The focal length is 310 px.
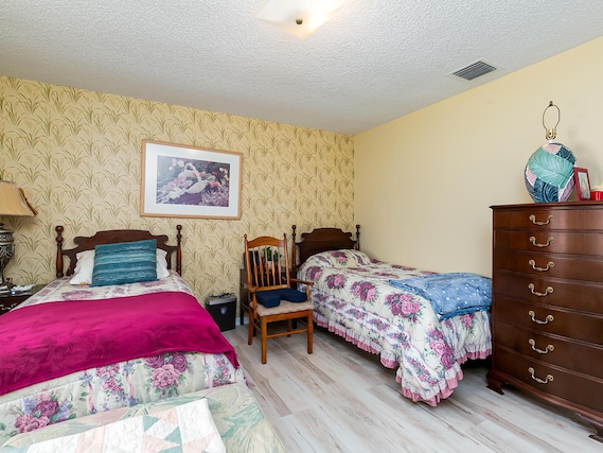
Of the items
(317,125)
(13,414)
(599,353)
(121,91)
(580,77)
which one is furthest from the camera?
(317,125)

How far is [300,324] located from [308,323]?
842mm

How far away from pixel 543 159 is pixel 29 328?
3235 millimetres

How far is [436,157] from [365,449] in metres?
2.86

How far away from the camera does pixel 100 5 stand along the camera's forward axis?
1.96 metres

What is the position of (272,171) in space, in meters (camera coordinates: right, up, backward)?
(-0.37, 0.72, -4.12)

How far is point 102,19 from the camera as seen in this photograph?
2.09 metres

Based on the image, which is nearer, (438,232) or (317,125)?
(438,232)

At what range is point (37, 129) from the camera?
9.94 ft

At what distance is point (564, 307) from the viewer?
193cm

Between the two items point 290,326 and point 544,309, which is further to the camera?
point 290,326

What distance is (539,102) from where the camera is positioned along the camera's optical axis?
2.55 m

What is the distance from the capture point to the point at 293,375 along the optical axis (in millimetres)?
2620

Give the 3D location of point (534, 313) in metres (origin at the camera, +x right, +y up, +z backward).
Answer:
(1.57, -0.59, -2.08)

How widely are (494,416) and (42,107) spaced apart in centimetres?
453

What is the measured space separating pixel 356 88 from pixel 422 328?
7.42 ft

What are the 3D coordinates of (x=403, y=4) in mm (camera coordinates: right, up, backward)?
(621, 1348, -1896)

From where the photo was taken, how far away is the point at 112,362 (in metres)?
1.55

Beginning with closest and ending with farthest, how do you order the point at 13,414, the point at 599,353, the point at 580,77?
the point at 13,414
the point at 599,353
the point at 580,77

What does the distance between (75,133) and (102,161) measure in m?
0.34

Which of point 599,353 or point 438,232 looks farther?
point 438,232

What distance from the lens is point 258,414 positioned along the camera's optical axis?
1.33m

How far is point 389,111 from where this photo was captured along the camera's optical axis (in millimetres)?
3718
